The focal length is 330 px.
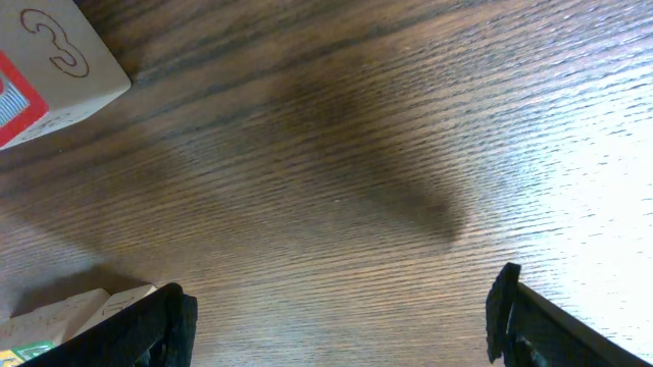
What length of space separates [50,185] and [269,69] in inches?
4.43

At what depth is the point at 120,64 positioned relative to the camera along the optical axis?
0.350 ft

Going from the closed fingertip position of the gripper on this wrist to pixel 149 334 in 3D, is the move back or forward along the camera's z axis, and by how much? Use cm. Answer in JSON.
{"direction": "back", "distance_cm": 2.0}

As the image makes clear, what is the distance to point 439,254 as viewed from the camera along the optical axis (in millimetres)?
118

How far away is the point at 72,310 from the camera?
15.5 centimetres

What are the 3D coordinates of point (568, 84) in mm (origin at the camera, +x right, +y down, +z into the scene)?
(64, -26, 86)

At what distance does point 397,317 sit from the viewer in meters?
0.136

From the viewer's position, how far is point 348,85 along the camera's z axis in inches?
3.79

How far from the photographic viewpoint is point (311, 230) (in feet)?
0.405

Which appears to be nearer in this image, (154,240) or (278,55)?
(278,55)

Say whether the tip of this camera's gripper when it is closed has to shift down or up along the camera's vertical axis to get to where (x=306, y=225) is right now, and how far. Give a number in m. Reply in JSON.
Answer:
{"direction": "up", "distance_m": 0.019}

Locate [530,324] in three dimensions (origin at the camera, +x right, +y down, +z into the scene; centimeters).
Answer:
(4.6, 3.2, 7.3)

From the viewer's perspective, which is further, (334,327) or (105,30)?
(334,327)

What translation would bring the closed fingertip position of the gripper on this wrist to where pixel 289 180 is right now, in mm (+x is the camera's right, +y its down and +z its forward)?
(-12, -35, 20)

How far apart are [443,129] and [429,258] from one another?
0.049m

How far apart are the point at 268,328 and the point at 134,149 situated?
99 millimetres

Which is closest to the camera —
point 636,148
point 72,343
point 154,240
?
point 72,343

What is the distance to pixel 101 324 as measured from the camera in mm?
67

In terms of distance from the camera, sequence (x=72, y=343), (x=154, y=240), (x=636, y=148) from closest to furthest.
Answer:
(x=72, y=343) < (x=636, y=148) < (x=154, y=240)

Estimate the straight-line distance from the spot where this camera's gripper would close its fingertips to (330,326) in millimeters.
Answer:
60

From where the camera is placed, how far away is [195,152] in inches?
4.61

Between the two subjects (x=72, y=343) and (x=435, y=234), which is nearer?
(x=72, y=343)

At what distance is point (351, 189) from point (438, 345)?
82mm

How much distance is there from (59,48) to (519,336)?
14.0cm

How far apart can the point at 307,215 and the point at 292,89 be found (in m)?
0.046

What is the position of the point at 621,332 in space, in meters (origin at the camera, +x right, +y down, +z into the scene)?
(0.108, 0.055, 0.119)

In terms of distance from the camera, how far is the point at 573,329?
0.208ft
